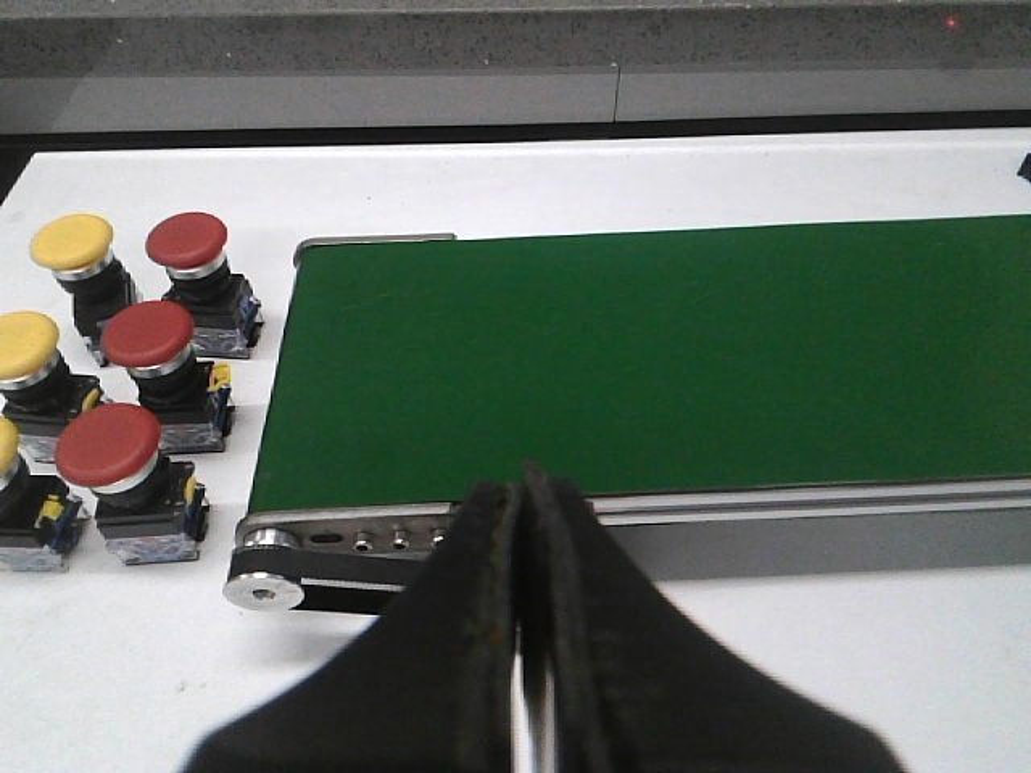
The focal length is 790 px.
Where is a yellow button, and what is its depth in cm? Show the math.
Pixel: (73, 242)
Endpoints: (31, 242), (110, 242)
Size in pixels = 110 - 31 = 79 px
Real size: about 3.7 cm
Depth = focal length * real size / size in pixels = 790 * 3.7 / 79 = 37.0 cm
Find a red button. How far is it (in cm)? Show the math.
Pixel: (184, 242)
Endpoints: (147, 241), (224, 241)
Size in pixels = 224 - 147 = 77 px
Real size: about 3.7 cm
Depth = focal length * real size / size in pixels = 790 * 3.7 / 77 = 38.0 cm
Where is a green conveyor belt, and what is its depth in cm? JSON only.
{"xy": [840, 353], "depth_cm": 33.8}
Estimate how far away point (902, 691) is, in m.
0.31
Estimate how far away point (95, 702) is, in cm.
31.3
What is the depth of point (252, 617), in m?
0.34
